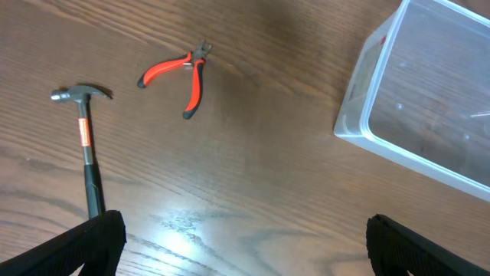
* **finger-to-pliers at pixel (194, 57) gap:** 12 inches
* **finger-to-hammer at pixel (77, 94) gap:** 13 inches
